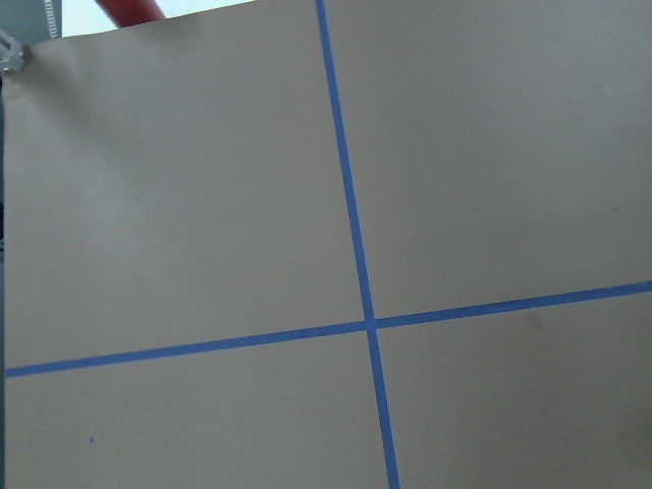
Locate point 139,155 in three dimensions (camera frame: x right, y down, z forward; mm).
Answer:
(-214, -105, 542)

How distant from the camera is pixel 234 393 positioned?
477 millimetres

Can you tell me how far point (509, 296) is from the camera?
46.7 cm

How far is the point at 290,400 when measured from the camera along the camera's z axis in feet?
1.542

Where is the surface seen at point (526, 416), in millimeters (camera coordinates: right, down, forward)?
(187, 159, 444)

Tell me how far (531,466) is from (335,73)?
0.447 meters

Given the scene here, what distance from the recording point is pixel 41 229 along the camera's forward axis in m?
0.537

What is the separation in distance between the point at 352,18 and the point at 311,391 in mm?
416

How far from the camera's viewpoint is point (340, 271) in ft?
1.607

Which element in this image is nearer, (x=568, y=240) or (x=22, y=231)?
(x=568, y=240)

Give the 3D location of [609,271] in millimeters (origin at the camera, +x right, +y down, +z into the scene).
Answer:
(276, 24, 461)

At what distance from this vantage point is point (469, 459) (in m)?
0.442

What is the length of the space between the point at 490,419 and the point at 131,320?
0.376 m

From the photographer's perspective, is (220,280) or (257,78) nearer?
(220,280)

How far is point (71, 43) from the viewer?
1.909 feet

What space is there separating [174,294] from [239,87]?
0.246 meters

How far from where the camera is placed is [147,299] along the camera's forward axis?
50.7cm

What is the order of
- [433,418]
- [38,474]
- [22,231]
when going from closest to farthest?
[433,418] < [38,474] < [22,231]

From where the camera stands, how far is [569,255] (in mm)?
468

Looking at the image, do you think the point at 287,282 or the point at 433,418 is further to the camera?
the point at 287,282

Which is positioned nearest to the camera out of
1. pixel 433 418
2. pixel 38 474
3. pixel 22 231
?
pixel 433 418

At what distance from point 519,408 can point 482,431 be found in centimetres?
4.1

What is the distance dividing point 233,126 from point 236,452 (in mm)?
346
